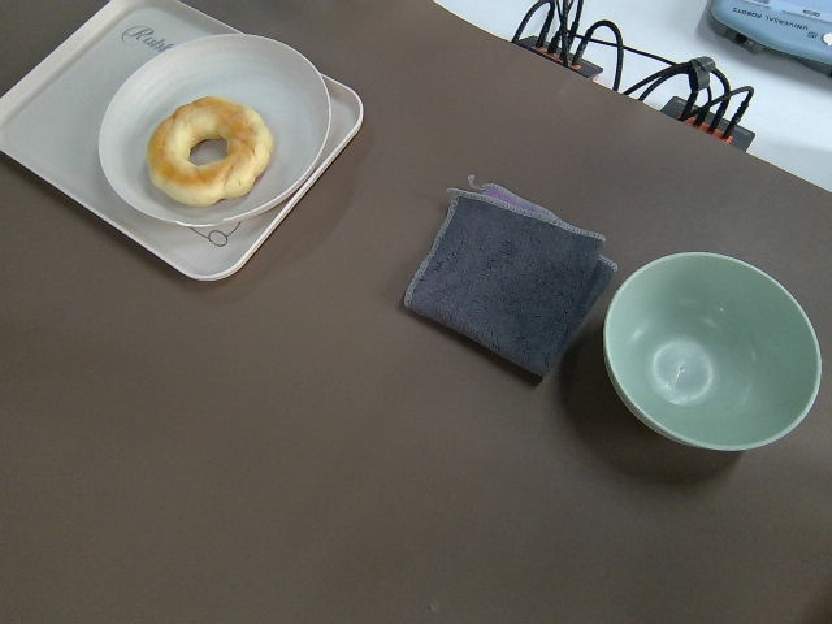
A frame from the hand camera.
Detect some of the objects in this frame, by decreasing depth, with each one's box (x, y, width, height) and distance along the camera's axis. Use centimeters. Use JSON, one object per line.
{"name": "white tray", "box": [0, 0, 363, 281], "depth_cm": 55.9}
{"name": "white plate", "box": [99, 34, 233, 194], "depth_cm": 55.3}
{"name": "donut-shaped bread", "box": [147, 96, 127, 111], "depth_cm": 49.7}
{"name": "dark gray cloth", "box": [404, 185, 212, 192], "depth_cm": 46.6}
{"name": "light green bowl", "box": [603, 252, 219, 199], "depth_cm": 42.8}

